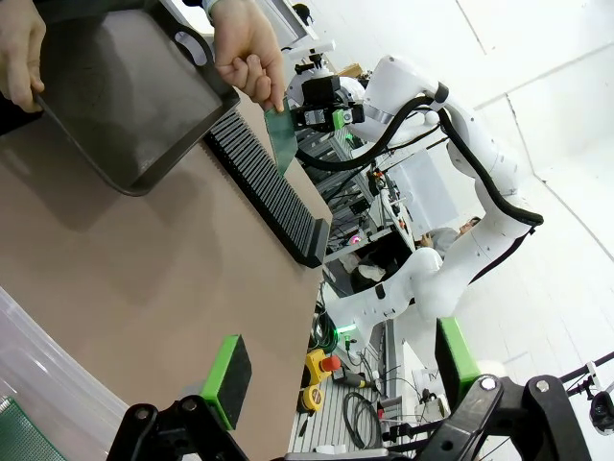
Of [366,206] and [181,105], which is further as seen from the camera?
[366,206]

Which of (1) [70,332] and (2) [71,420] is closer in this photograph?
(2) [71,420]

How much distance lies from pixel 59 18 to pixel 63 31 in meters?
0.026

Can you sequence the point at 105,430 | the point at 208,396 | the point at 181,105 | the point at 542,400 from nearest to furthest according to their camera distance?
the point at 542,400
the point at 208,396
the point at 105,430
the point at 181,105

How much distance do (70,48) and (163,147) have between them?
21.1 centimetres

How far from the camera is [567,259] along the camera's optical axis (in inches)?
111.23

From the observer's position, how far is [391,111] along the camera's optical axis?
1.905 ft

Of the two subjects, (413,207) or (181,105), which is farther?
(413,207)

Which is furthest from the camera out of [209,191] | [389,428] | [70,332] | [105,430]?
[389,428]

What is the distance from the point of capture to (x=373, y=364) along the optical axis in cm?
125.0

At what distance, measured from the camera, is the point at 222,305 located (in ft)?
1.697

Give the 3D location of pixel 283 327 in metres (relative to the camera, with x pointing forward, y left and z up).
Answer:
(0.634, 0.043, -0.172)

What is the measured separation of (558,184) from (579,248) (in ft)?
3.658

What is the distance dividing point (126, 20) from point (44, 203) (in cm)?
36.7

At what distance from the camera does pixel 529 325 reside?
8.858 feet

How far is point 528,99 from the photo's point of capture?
3365 millimetres

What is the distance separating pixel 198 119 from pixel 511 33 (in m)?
4.009

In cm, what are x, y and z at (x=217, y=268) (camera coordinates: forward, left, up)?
(54.8, 14.4, -5.2)

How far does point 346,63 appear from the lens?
3.561m

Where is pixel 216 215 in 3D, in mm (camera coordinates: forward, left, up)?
(603, 160, 36)

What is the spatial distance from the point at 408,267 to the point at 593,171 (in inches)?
160.21

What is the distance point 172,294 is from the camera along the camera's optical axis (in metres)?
0.441

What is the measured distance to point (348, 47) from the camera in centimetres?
344.0
